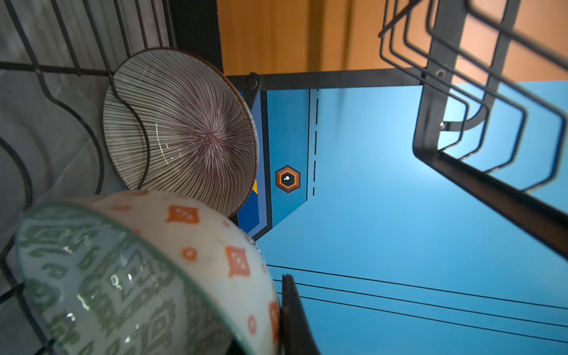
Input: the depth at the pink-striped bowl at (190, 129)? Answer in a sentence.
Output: From the lens, the pink-striped bowl at (190, 129) is about 17.5cm away.
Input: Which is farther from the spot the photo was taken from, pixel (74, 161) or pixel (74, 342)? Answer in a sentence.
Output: Of pixel (74, 161) and pixel (74, 342), the one sitting further away is pixel (74, 161).
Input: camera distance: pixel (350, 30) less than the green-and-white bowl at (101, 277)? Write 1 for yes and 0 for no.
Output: 0
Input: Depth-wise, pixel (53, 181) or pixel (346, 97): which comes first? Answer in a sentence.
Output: Comparing pixel (53, 181) and pixel (346, 97), the smaller distance from the camera belongs to pixel (53, 181).
